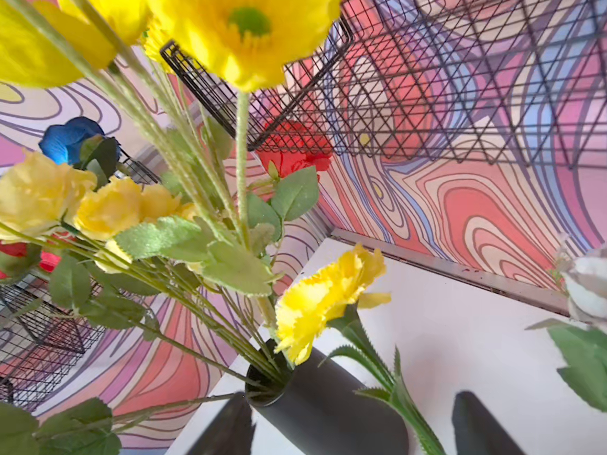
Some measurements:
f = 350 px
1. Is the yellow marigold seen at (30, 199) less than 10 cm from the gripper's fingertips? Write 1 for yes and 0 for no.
0
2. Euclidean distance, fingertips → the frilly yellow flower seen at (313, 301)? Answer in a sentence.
Measured from the fingertips, the frilly yellow flower seen at (313, 301) is 8.3 cm away.
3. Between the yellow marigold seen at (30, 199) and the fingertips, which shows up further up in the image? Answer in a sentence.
The yellow marigold seen at (30, 199) is further up in the image.
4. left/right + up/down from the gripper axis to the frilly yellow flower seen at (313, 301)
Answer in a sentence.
It's 2.0 cm left and 2.8 cm down in the gripper's frame.
